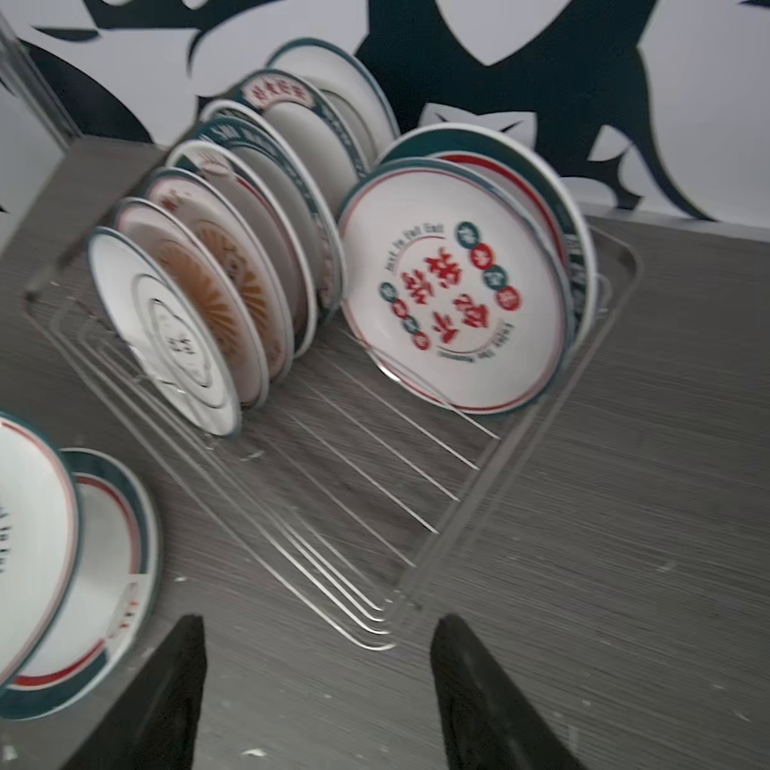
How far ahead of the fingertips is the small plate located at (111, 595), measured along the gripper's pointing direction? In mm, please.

189 millimetres

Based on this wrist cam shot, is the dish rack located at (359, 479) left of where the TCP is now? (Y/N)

N

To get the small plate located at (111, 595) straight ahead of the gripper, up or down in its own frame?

down

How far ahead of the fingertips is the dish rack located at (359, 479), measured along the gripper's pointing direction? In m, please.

0.249 metres

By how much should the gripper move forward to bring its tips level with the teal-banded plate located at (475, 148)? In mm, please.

242 millimetres

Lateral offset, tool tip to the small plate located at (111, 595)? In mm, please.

left by 173 millimetres

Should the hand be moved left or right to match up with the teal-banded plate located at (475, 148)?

right

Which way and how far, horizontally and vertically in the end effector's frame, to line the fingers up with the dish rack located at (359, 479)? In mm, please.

right by 36 millimetres; down by 155 millimetres

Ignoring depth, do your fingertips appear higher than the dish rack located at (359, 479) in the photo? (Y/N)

N

